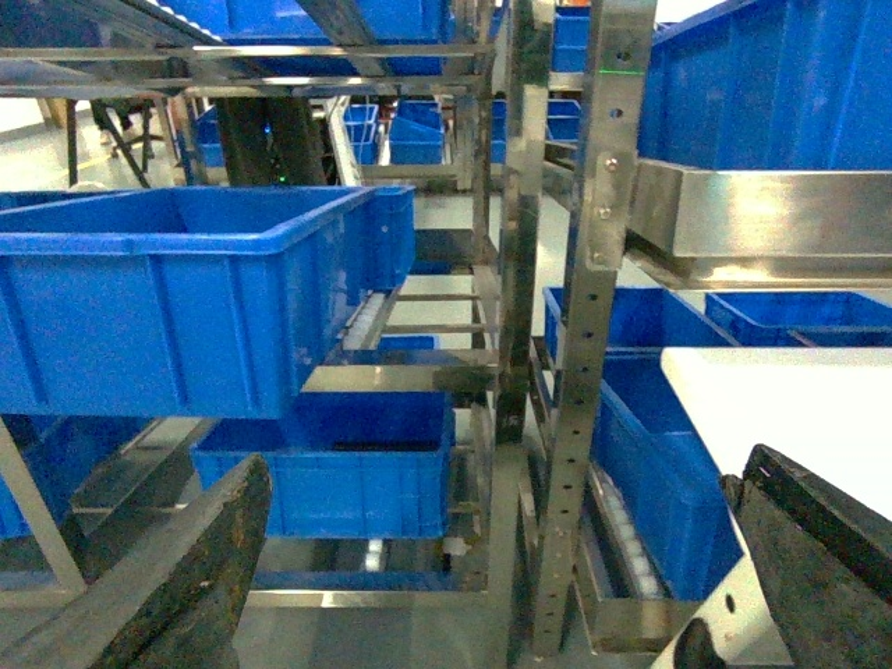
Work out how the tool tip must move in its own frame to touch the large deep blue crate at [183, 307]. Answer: left: 23.8 centimetres / down: 14.1 centimetres / forward: 35.2 centimetres
